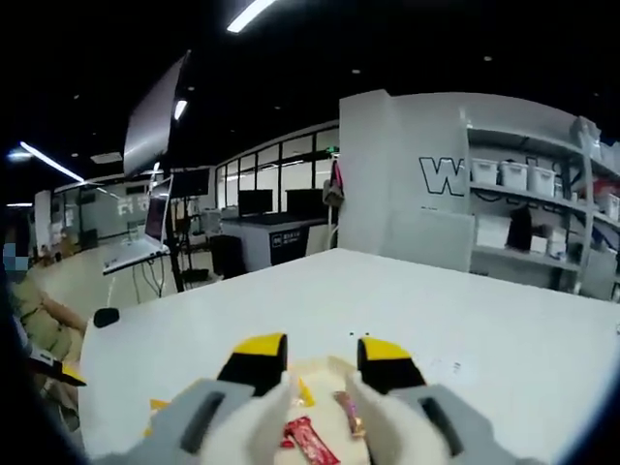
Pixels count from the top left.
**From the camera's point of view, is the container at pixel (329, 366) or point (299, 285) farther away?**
Point (299, 285).

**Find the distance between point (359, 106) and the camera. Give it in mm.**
2197 mm.

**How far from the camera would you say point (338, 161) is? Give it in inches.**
100.0 in.

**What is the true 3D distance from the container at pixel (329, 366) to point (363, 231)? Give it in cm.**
230.6 cm.

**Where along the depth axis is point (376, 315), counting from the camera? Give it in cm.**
46.5 cm.

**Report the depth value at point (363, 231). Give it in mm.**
2498 mm.

